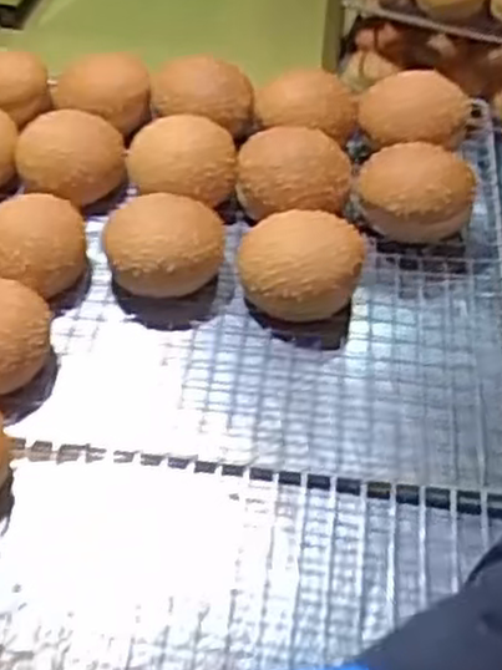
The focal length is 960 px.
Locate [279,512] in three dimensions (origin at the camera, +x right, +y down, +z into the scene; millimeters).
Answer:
(18, 116, 643)

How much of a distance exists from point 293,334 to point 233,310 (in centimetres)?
5.0

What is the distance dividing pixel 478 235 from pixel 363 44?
0.78 meters

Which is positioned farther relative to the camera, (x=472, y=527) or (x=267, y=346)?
(x=267, y=346)

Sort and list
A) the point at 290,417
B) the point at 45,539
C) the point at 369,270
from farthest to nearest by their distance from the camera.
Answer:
the point at 369,270 > the point at 290,417 > the point at 45,539

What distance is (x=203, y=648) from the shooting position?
582 millimetres

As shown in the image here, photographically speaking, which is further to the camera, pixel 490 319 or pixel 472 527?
pixel 490 319

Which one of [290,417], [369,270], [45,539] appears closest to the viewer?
[45,539]

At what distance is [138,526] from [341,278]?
0.24 meters

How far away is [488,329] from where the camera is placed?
0.74 metres

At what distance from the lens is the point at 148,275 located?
0.73 metres

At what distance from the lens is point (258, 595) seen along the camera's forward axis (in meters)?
0.60

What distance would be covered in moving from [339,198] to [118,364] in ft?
0.76

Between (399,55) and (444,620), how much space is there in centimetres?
125.1

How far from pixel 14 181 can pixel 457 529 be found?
18.96 inches

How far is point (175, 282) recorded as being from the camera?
732mm

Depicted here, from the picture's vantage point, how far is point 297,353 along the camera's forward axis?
0.73m

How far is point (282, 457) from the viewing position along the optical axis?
0.67 metres

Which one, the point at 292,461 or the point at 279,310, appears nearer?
the point at 292,461

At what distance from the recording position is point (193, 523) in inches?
25.19

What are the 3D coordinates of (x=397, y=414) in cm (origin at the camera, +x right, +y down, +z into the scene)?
(10.3, 5.5, 69.7)

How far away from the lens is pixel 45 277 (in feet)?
2.46

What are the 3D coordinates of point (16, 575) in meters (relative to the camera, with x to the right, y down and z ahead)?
(-0.148, 0.152, 0.605)
